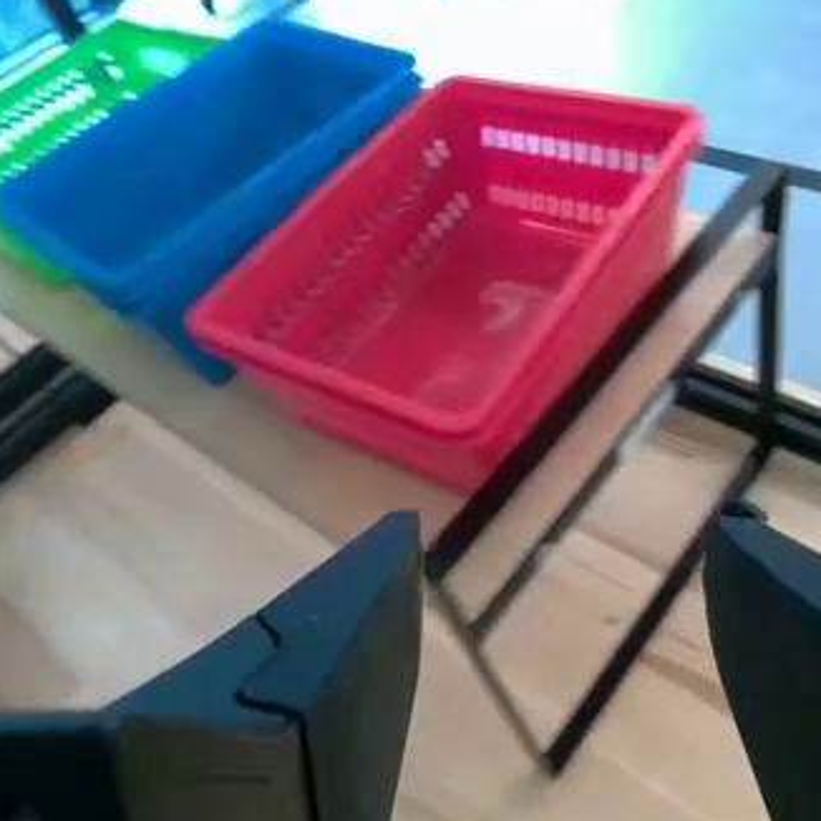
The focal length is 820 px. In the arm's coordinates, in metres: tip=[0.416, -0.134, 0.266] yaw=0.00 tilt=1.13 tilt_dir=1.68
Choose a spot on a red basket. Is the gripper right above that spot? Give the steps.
Red basket: at (467, 265)
Spot straight below the gripper: below the image
Offset right in the image ≈ -0.050 m
Offset up in the image ≈ 0.219 m
Image right, in the arm's axes = (cos(yaw), sin(yaw)) = (cos(0.00), sin(0.00)) = (1.000, 0.000)
Image up, in the arm's axes = (-sin(yaw), cos(yaw)) = (0.000, 1.000)
Move = offset right * image right + offset up * image up = -0.050 * (1.000, 0.000) + 0.219 * (0.000, 1.000) = (-0.050, 0.219) m
Target = tip + move = (0.416, -0.134) + (-0.050, 0.219) = (0.366, 0.085) m
Distance to move = sqrt((-0.050)^2 + 0.219^2) = 0.225 m
Lined up (within 0.02 m)? 0.225 >= 0.02, so no
